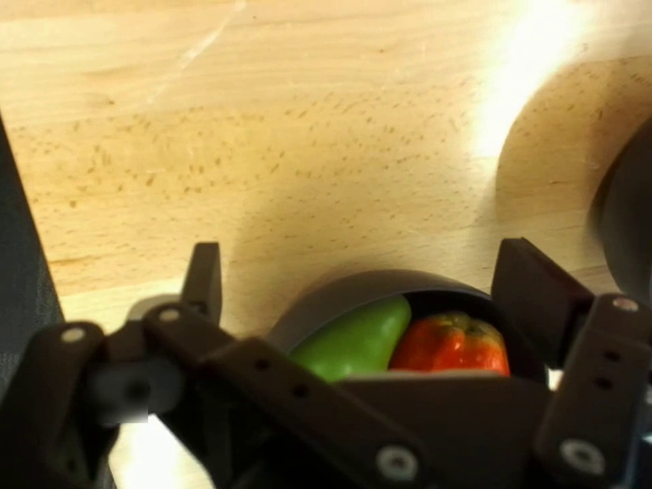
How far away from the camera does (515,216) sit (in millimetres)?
294

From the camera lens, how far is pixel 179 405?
0.353ft

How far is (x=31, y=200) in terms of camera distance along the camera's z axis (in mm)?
229

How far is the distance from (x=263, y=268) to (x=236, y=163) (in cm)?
5.9

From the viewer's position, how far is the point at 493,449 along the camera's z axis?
79mm

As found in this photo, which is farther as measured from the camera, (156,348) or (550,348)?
(550,348)

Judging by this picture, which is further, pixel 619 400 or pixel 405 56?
pixel 405 56

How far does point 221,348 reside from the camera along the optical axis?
3.63 inches

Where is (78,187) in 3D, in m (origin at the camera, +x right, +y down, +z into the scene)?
(-0.120, -0.028, 0.232)

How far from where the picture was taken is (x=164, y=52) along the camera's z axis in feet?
0.727

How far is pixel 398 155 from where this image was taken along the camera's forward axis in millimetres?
265

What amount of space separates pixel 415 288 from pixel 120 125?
0.162 metres

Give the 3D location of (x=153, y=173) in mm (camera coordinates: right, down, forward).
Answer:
(-85, -35, 238)

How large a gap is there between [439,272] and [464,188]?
5.0 centimetres

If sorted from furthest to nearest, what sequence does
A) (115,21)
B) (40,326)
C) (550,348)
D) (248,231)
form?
(40,326)
(248,231)
(115,21)
(550,348)

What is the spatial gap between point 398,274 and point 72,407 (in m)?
0.213

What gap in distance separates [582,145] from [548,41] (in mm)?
62

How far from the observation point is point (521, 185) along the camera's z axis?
0.944 feet

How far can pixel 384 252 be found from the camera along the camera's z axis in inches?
11.13

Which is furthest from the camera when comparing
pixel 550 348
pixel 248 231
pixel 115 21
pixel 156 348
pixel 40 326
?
pixel 40 326

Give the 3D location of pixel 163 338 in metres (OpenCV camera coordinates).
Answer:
(-0.033, 0.019, 0.099)

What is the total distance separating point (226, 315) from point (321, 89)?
13.0 centimetres
